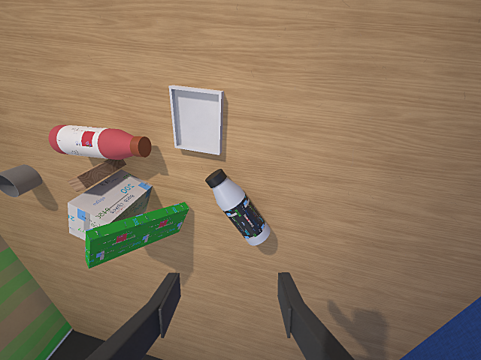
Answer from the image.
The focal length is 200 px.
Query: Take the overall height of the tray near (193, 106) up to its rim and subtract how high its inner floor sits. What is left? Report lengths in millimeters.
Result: 8
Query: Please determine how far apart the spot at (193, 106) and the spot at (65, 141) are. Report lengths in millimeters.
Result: 196
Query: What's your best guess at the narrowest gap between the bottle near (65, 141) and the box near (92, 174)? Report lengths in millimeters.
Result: 4
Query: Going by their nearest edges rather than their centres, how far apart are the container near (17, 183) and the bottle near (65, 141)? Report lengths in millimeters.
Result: 154
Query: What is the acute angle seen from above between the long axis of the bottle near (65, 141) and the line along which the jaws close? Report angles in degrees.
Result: 1
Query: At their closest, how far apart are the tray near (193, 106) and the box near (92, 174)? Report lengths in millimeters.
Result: 112
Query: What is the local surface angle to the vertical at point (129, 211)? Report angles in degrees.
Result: 0
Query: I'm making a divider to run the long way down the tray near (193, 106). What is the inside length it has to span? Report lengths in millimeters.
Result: 77
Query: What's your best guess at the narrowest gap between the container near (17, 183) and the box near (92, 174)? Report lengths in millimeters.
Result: 198
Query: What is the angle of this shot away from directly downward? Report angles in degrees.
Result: 32
